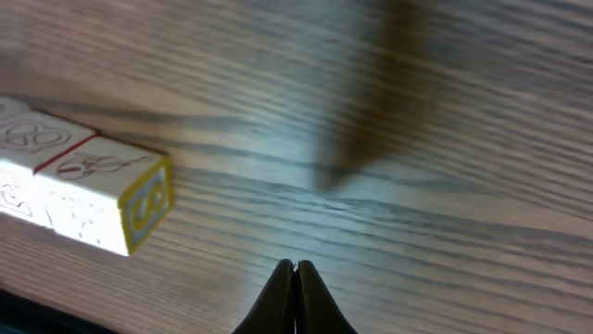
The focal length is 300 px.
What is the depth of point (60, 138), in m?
0.110
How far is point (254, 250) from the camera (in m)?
0.136
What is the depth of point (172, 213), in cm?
13.6
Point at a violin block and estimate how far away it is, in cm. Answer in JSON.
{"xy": [106, 182], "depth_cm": 10.0}
